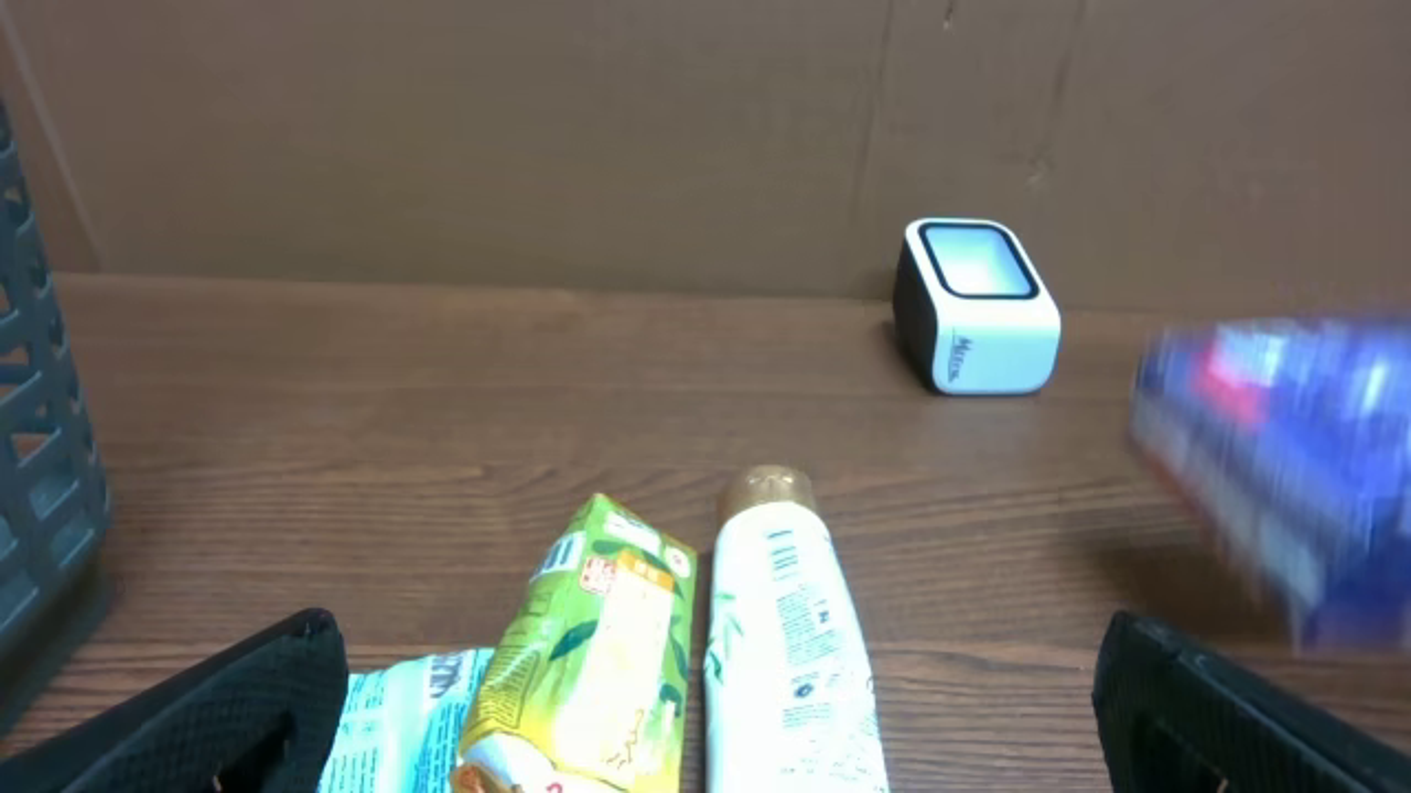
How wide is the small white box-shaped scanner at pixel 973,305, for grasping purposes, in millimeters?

110 mm

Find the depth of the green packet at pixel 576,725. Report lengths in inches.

8.7 in

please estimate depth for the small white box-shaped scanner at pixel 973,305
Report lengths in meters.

0.479 m

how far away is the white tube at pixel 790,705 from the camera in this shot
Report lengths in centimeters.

23.6 cm

